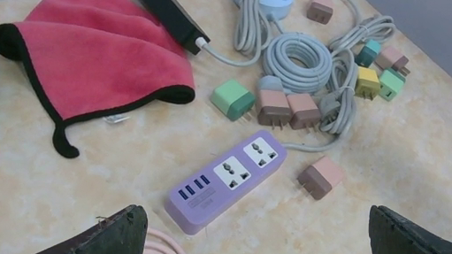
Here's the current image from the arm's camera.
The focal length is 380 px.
Which side of the purple power strip, left or right from the camera's view, can a gripper come in from sideways with no risk of bumping the plug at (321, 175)? Answer: left
If the purple power strip were turned to face the plug, would it be facing to the right or left in the photo? Answer: right
